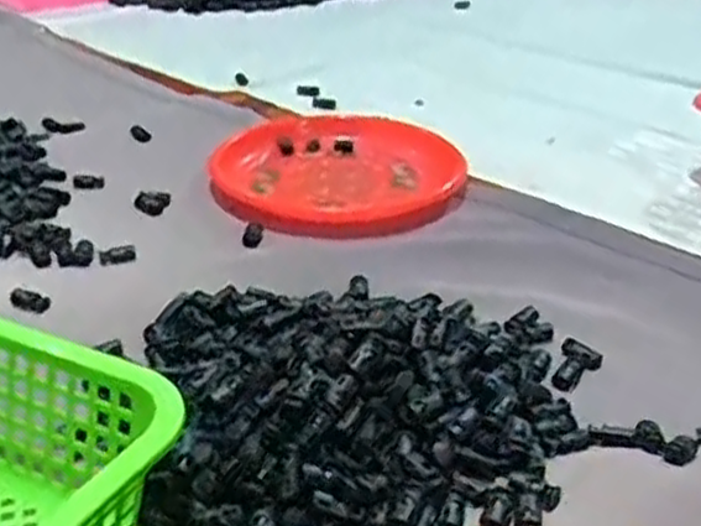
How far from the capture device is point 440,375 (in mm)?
518

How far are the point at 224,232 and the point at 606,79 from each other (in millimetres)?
684

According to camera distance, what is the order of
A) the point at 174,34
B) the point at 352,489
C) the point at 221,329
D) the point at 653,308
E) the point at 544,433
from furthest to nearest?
the point at 174,34
the point at 653,308
the point at 221,329
the point at 544,433
the point at 352,489

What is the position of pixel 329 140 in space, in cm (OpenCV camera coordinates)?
(-2.1, -12.5, 92.7)

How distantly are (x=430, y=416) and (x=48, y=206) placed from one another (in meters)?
0.443

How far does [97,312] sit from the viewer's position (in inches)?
25.85

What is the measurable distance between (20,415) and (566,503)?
0.927 feet

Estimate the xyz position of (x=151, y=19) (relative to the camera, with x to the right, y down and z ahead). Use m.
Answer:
(-0.356, -0.436, 1.629)

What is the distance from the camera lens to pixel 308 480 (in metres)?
0.430

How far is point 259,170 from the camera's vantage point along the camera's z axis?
87.1 cm

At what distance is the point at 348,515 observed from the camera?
42.5cm

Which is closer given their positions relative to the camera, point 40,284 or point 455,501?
point 455,501

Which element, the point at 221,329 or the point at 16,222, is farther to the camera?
the point at 16,222

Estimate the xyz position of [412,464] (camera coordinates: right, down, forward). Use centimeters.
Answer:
(3.2, 10.3, 46.4)

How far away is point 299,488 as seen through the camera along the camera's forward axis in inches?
16.82

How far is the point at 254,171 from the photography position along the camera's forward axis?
861mm

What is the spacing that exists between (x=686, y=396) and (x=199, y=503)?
12.40 inches

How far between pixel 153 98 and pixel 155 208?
1.177 ft

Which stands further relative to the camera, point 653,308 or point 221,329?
point 653,308

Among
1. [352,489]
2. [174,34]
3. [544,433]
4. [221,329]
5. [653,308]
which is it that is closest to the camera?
[352,489]

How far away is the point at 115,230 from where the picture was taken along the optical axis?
762 millimetres

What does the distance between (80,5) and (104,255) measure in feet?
3.694

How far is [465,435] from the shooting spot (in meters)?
0.491
